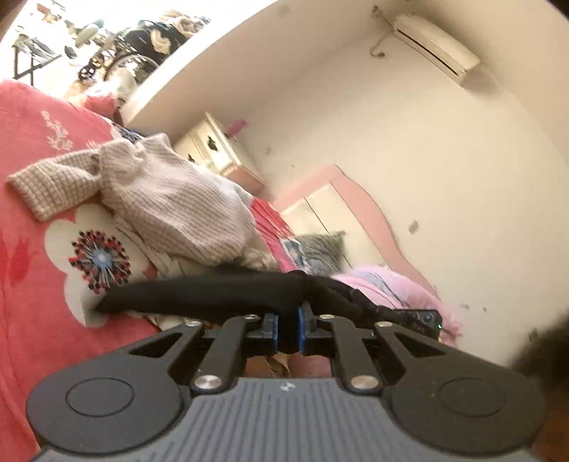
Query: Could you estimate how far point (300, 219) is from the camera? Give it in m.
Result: 1.602 metres
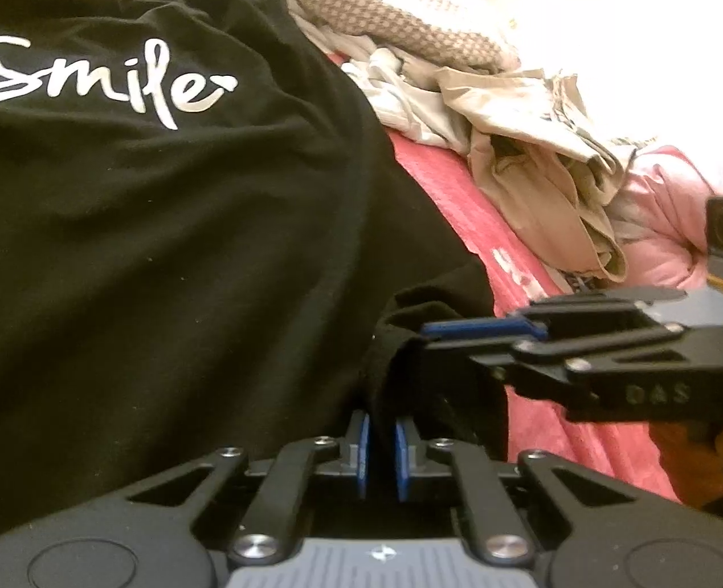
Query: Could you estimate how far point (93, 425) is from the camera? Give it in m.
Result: 0.102 metres
